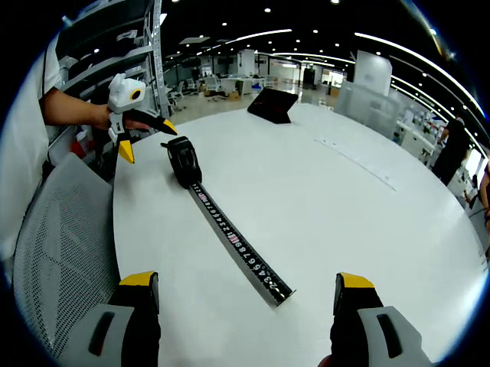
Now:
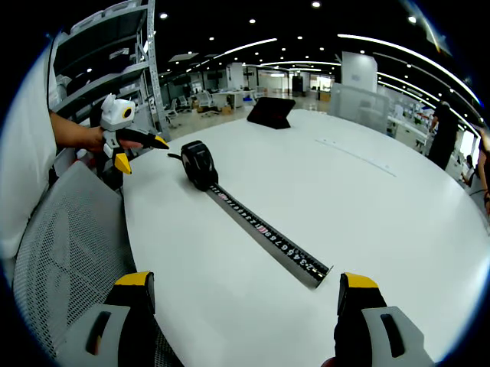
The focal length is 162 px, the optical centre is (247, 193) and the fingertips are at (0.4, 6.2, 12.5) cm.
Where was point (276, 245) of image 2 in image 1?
[243, 258]
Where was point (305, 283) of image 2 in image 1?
[267, 300]
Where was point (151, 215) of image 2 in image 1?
[136, 210]
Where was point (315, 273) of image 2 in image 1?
[278, 293]
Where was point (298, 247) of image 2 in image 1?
[266, 263]
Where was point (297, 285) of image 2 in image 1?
[258, 301]
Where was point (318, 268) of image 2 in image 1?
[281, 289]
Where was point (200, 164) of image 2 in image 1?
[183, 162]
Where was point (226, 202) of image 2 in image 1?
[204, 204]
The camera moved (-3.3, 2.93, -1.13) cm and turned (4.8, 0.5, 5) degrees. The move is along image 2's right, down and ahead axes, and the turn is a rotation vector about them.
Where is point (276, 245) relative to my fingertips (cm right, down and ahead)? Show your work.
Same point in image 1: (243, 258)
Lens distortion: small
Without the rotation = (243, 258) rotated by (-4.8, -0.5, -5) degrees = (248, 275)
Shift in y = 275 − 245 = 30 px
Pixels from centre = 275 − 193 = 82 px
Depth = (focal length × move down − pixels from centre × move ahead) / shift = (162 × 2.93 − 82 × (-1.13)) / 30 = (474.66 − (-92.66)) / 30 = 567.32 / 30 = 18.9 cm
Right of the camera ≈ 3.5 cm
Down from the camera ≈ 6.4 cm
From the fingertips = (right, down, depth) − fingertips = (3.5, 6.4, 18.9) − (0.4, 6.2, 12.5) = (3.1, 0.2, 6.4) cm
Between the fingers? no
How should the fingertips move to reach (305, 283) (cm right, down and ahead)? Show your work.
Same point in image 1: (267, 300)
Lens distortion: too large to triangulate
Depth by eye ≈ 15.3 cm
Right of the camera ≈ 6.4 cm
Down from the camera ≈ 10.0 cm
From the fingertips = (right, down, depth) − fingertips = (6.4, 10.0, 15.3) − (0.4, 6.2, 12.5) = (6.0, 3.8, 2.8) cm
Between the fingers? no
